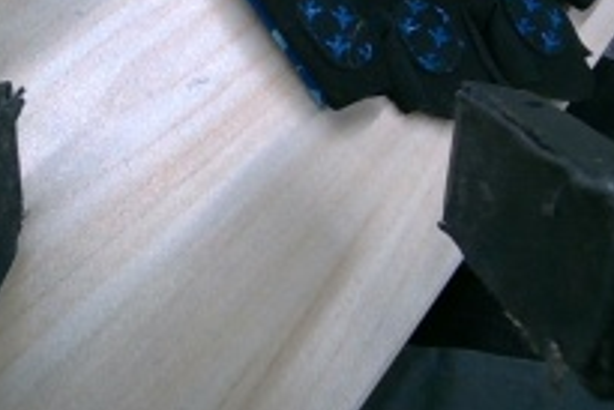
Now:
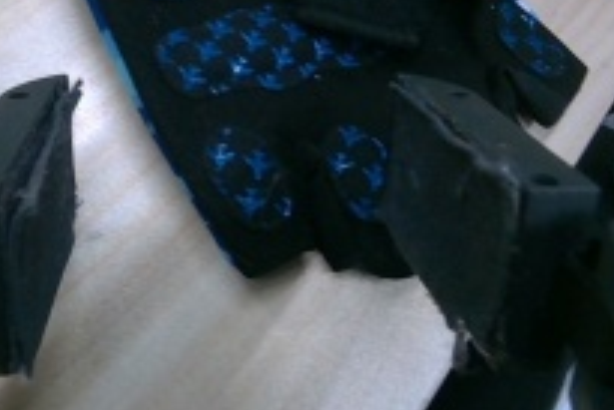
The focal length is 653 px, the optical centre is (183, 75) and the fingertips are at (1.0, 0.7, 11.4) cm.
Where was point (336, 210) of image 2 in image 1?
[407, 62]
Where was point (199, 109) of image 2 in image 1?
out of view
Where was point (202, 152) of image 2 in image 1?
[295, 7]
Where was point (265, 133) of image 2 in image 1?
out of view
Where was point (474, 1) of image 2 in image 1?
out of view
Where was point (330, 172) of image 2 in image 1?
[401, 33]
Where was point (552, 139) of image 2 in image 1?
[588, 22]
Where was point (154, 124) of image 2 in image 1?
out of view
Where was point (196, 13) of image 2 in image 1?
out of view
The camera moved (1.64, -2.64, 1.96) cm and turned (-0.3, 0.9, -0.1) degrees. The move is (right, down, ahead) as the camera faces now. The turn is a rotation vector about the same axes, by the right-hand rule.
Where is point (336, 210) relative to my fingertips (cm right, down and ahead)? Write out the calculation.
Same point in image 1: (407, 62)
Lens distortion: small
Corrected for the turn = (407, 62) rotated by (0.3, -0.9, 0.1) degrees = (396, 59)
Shift in y = 59 - 210 = -151 px
Pixels from centre = 59 - 75 = -16 px
Depth = (focal length · move down - pixels from centre · move ahead) / shift = (653 · (-2.64) - (-16) · 1.96) / (-151) = (-1723.92 - (-31.36)) / (-151) = -1692.56 / (-151) = 11.2 cm
Right of the camera = (x - centre x) · depth / focal length = (336 - 183) · 11.2 / 653 = 2.6 cm
Down from the camera = (y - centre y) · depth / focal length = (210 - 75) · 11.2 / 653 = 2.3 cm
From the fingertips = (right, down, depth) - fingertips = (2.6, 2.3, 11.2) - (1.0, 0.7, 11.4) = (1.6, 1.6, -0.2) cm
Between the fingers? maybe
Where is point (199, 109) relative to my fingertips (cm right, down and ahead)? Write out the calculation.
Same point in image 1: out of view, so can't triangulate
Estimated depth ≈ 11.1 cm
Right of the camera = (x - centre x) · depth / focal length = (199 - 183) · 11.1 / 653 = 0.3 cm
Down from the camera = (y - centre y) · depth / focal length = (109 - 75) · 11.1 / 653 = 0.6 cm
From the fingertips = (right, down, depth) - fingertips = (0.3, 0.6, 11.1) - (1.0, 0.7, 11.4) = (-0.7, -0.1, -0.3) cm
Between the fingers? yes
